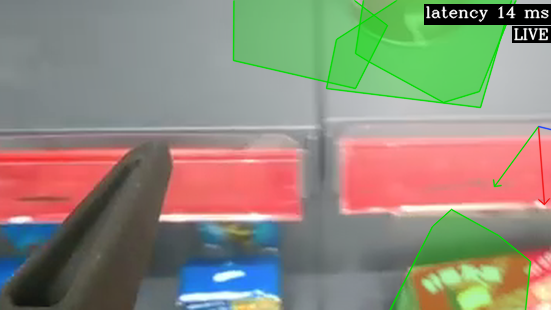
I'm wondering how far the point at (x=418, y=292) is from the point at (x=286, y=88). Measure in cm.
33.9 cm
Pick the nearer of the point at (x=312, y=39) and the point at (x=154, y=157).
The point at (x=154, y=157)
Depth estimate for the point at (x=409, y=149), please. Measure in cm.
24.0 cm
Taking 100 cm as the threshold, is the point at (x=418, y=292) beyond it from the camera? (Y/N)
N
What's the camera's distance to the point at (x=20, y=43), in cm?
29.7 cm
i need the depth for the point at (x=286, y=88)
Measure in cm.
26.4 cm
